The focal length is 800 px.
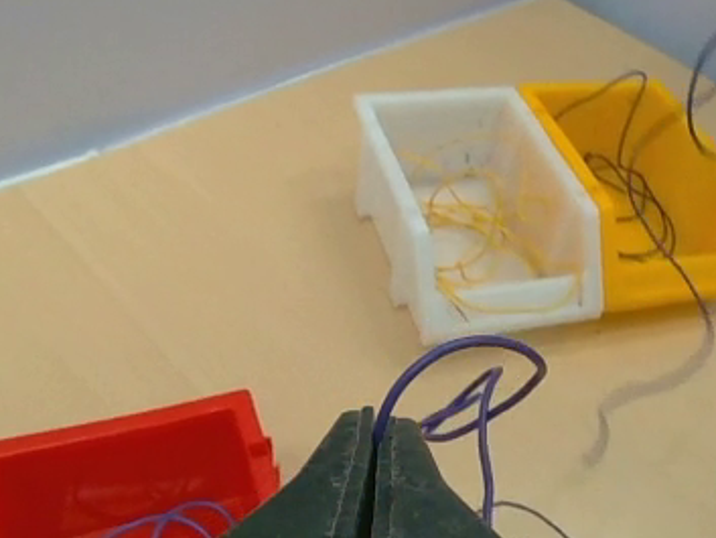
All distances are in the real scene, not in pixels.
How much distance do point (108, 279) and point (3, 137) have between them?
0.453ft

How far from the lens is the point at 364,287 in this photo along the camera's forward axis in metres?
0.529

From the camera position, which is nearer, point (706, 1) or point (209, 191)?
point (209, 191)

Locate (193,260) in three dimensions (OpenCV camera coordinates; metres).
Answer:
(-0.108, -0.004, 0.535)

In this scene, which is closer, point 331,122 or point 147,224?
point 147,224

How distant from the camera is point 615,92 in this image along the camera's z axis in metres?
0.589

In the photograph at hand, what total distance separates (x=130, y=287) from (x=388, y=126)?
20.2 cm

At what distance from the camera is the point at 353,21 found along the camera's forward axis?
0.725m

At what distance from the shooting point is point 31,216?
0.555 meters

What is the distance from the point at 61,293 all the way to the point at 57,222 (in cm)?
6.8

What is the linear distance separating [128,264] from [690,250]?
15.45 inches

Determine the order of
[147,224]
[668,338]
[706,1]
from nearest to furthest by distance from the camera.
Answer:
[668,338] → [147,224] → [706,1]

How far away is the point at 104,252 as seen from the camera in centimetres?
53.4

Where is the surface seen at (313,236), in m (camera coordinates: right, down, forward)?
(-0.030, -0.022, 0.560)

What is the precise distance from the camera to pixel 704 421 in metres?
0.464

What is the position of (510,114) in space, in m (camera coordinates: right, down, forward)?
(0.107, -0.107, 0.561)

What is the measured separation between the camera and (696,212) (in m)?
0.556

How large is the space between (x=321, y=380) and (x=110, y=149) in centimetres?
26.9

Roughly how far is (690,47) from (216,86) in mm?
480

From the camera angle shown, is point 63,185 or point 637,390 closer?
point 637,390

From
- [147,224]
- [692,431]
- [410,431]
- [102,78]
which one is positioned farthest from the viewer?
[102,78]

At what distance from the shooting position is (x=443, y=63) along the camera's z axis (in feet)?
2.449

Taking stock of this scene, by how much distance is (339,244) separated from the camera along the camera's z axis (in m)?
0.557
